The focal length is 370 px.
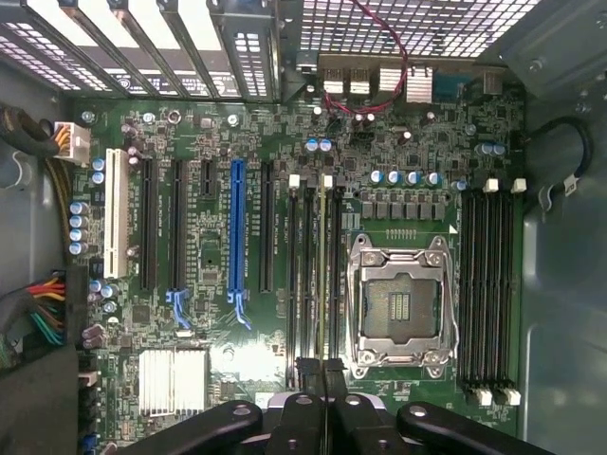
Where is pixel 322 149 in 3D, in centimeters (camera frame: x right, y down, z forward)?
(1.4, -5.7, 25.8)

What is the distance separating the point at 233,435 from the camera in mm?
85

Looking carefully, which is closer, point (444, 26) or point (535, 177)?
point (444, 26)

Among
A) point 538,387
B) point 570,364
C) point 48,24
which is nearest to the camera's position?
point 48,24

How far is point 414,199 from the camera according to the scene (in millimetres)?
269

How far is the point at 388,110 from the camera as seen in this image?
0.880 ft

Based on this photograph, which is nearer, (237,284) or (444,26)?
(444,26)

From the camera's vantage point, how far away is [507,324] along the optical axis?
269 millimetres

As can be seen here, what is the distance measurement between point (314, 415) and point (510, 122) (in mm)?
267

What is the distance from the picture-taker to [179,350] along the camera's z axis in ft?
0.86

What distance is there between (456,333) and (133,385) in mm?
232

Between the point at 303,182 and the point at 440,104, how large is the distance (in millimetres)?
115

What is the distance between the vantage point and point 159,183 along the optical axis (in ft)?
0.86

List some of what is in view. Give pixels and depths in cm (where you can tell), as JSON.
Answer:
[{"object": "ram", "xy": [323, 275]}, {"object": "CPU socket", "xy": [398, 308], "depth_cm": 26.7}]

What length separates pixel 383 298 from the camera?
0.874 ft

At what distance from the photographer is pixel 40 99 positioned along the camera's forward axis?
23.4cm

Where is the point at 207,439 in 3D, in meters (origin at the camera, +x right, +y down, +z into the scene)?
(-0.021, 0.045, 0.081)

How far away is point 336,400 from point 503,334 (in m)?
0.22
